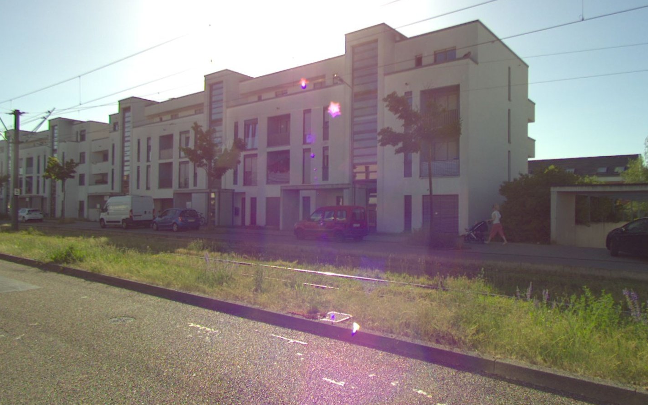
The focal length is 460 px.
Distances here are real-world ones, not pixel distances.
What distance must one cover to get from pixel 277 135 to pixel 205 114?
9263 millimetres

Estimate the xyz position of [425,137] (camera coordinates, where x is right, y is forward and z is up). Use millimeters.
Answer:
(4307, 19396, 2683)

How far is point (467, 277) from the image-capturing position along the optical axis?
33.0 feet

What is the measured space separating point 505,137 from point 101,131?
166 ft

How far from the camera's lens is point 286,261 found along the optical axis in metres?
13.3

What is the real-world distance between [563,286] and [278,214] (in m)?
27.1

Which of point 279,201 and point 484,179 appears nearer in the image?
point 484,179

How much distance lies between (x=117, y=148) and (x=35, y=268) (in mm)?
43410

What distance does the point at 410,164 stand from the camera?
27899mm

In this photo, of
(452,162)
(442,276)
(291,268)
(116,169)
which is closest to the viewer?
(442,276)

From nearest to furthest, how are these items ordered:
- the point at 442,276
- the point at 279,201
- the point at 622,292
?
1. the point at 622,292
2. the point at 442,276
3. the point at 279,201

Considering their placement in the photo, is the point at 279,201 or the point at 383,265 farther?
the point at 279,201

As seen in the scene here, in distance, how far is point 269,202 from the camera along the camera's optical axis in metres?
35.5

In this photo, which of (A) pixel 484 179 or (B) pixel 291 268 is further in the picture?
(A) pixel 484 179

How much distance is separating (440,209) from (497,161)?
5979mm

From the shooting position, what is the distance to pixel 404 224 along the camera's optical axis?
2816 centimetres

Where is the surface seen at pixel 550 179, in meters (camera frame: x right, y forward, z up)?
(12.22, 24.87, 1.20)

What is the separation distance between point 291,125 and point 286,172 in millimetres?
3421

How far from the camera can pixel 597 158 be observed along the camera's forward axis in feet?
222

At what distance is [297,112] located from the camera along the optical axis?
33.8m

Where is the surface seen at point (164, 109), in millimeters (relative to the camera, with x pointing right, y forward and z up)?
(-16661, 47246, 9412)

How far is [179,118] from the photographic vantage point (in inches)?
1862

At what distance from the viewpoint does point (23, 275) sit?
31.3 feet
